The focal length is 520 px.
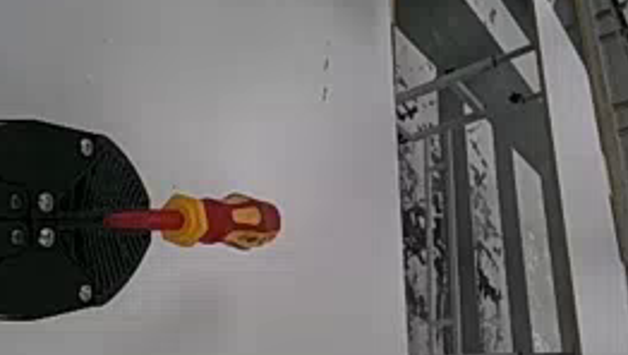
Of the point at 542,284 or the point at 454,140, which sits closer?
the point at 454,140

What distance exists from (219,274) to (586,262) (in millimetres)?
1148

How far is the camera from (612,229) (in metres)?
1.561

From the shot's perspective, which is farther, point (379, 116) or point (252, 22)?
point (379, 116)

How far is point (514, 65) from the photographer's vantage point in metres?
4.108

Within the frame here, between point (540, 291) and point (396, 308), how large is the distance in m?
3.112

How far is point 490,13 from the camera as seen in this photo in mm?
4075

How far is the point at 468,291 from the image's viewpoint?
2.479 metres

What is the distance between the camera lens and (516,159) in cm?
354.1

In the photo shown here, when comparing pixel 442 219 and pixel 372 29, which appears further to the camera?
pixel 442 219

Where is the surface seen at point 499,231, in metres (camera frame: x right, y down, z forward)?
(1.070, 0.315, 2.987)

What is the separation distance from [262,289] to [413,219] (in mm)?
1880

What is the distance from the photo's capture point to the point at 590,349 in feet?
3.692

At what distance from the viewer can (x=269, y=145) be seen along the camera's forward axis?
18.31 inches

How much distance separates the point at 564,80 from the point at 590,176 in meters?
0.294

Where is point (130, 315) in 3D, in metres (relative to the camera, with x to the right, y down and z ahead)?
(-0.115, 0.087, 0.320)

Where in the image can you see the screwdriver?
(240, 221)

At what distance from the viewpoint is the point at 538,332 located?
10.103ft
